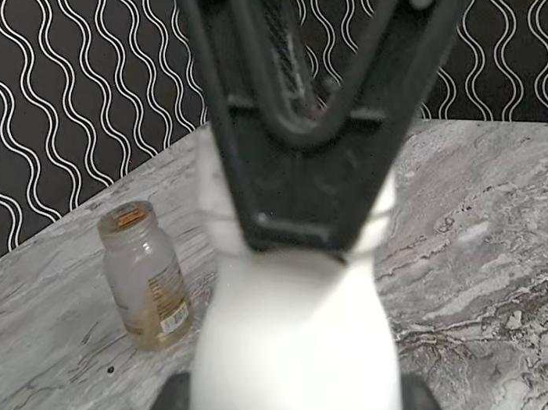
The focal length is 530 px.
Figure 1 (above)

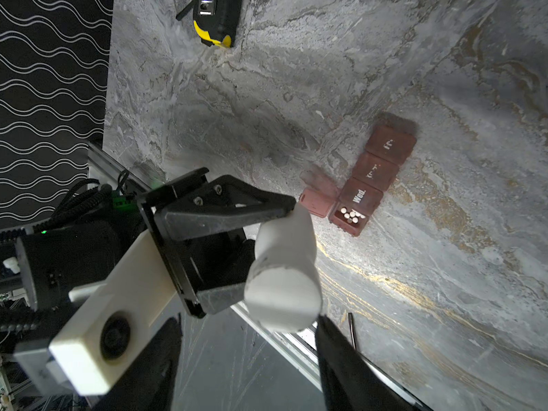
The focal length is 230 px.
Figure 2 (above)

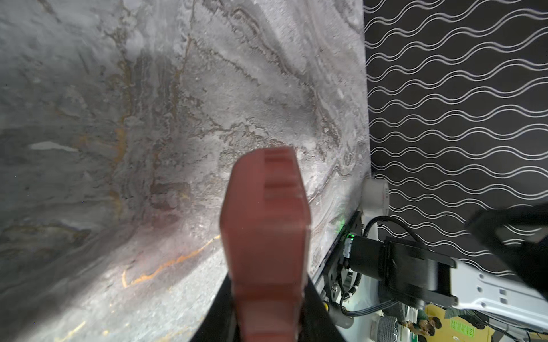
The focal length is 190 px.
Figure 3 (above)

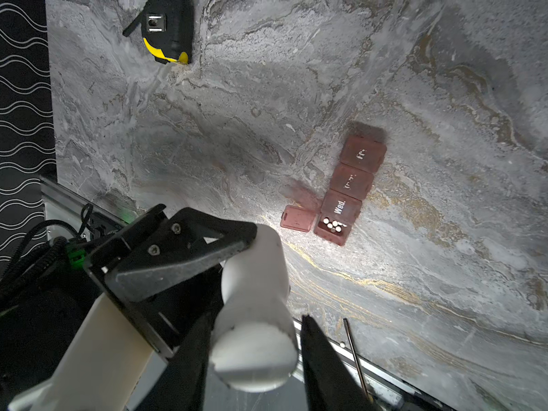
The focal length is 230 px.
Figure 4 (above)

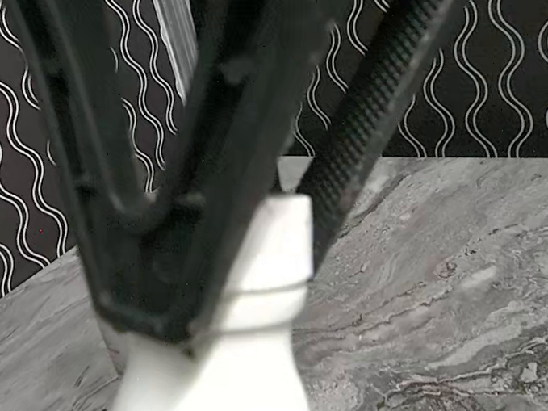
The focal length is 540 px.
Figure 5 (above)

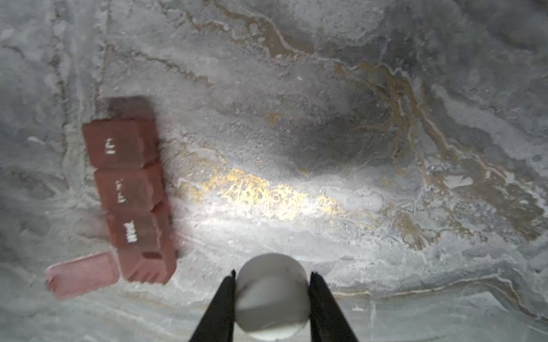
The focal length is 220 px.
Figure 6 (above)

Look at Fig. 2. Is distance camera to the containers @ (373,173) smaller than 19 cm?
no
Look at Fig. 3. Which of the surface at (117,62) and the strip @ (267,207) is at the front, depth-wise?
strip @ (267,207)
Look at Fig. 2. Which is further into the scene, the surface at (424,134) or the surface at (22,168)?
surface at (22,168)
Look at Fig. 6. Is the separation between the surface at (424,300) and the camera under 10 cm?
no
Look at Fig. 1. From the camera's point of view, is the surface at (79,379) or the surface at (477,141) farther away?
surface at (477,141)
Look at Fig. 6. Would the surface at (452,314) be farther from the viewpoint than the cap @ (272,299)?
yes
